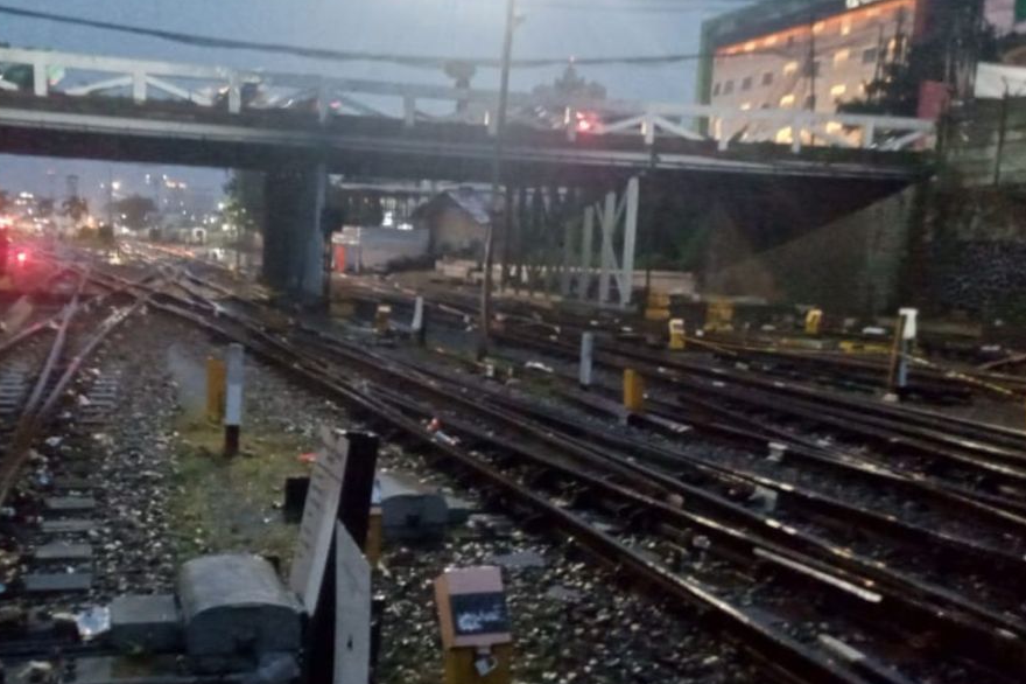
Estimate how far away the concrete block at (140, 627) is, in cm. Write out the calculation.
Edge pixels: (105, 634), (183, 634)
Actual size ≈ 37.4 cm
Apparent size = 183 - 105 = 78 px
Focal length ≈ 1040 px
Distance from the camera = focal length * actual size / apparent size = 1040 * 37.4 / 78 = 498.7 cm
